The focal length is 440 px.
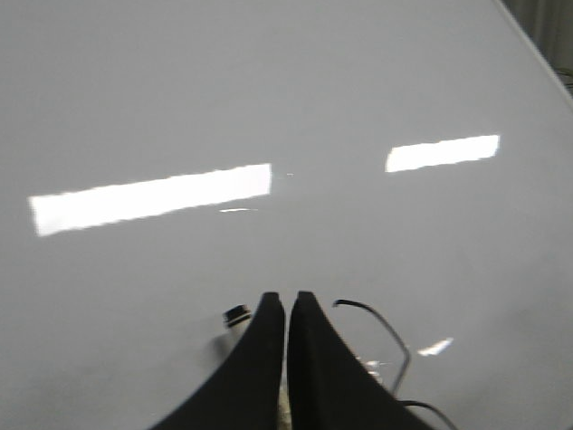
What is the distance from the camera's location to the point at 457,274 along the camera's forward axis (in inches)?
15.03

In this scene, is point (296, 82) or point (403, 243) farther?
point (296, 82)

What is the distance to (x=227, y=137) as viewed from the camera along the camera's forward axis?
343mm

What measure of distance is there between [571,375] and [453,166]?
20.7 centimetres

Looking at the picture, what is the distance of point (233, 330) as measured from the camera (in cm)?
26.3

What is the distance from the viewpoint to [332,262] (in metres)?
0.335

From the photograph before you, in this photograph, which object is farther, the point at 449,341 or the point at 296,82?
the point at 296,82

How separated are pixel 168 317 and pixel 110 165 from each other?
10.7cm

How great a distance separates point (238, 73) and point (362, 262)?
187 millimetres

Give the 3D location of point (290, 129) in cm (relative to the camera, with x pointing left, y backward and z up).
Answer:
(-0.3, -37.2, 7.2)

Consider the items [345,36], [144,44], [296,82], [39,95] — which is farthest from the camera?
[345,36]

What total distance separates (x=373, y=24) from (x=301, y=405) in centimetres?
48.6

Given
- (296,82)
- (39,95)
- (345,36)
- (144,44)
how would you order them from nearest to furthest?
(39,95)
(144,44)
(296,82)
(345,36)

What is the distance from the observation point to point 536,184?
488 millimetres

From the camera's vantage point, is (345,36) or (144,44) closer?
(144,44)

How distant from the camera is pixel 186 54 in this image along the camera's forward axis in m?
0.361

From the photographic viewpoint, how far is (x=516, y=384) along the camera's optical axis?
357 millimetres

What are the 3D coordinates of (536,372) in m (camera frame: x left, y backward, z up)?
(-0.203, -0.370, -0.127)

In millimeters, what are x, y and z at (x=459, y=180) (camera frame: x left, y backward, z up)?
(-169, -436, 34)

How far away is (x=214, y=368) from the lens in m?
0.271

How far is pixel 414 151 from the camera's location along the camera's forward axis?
427 mm

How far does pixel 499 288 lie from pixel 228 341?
250 millimetres

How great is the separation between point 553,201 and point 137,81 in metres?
0.438
